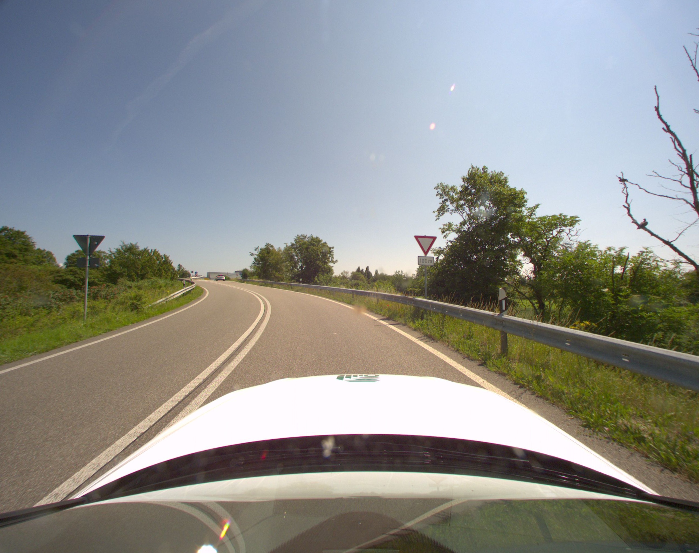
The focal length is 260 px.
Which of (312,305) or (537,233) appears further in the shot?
(312,305)

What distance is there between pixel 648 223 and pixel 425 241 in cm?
547

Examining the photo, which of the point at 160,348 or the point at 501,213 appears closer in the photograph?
the point at 160,348

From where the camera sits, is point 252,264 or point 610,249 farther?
point 252,264

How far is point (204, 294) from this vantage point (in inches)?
885

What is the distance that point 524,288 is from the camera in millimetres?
10377

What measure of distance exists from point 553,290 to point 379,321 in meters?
5.32

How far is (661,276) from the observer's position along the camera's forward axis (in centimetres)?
587

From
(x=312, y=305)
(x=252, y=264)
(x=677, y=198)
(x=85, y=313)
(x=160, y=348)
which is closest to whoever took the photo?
(x=160, y=348)

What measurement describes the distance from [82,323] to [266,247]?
1887 inches

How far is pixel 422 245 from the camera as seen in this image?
9390 millimetres

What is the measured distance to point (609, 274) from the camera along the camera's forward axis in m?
7.22

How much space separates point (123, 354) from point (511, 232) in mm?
11771

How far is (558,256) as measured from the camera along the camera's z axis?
7.24 m

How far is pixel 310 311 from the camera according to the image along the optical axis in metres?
11.6

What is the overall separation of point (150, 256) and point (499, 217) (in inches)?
1466

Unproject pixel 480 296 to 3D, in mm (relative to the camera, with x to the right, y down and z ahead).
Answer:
(4979, 832, 10326)

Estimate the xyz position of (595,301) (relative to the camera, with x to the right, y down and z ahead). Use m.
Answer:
(5.99, 0.66, 6.50)

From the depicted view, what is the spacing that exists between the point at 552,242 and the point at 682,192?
3288 millimetres

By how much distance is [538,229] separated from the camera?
8.99 meters

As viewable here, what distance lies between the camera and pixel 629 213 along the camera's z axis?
6.86 metres

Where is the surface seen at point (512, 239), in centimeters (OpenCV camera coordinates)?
(663, -146, 1098)

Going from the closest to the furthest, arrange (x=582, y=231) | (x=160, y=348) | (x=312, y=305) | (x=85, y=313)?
(x=160, y=348), (x=582, y=231), (x=85, y=313), (x=312, y=305)
